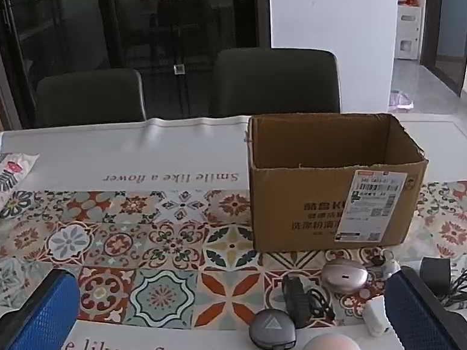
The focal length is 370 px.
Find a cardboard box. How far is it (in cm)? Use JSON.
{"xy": [331, 179], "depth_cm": 45.3}
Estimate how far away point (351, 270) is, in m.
0.462
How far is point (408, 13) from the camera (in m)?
3.358
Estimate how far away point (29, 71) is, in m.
1.927
